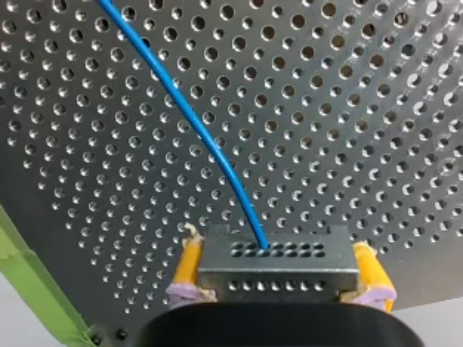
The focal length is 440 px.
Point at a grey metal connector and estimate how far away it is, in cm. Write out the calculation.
Pixel: (275, 275)
Opposite edges: (198, 263), (355, 263)
Size in pixels = 355 - 198 = 157 px
Actual size ≈ 4.0 cm
Distance = focal length * actual size / size in pixels = 440 * 4.0 / 157 = 11.2 cm
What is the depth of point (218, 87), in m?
0.31
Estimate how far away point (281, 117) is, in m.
0.31
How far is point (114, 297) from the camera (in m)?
0.41
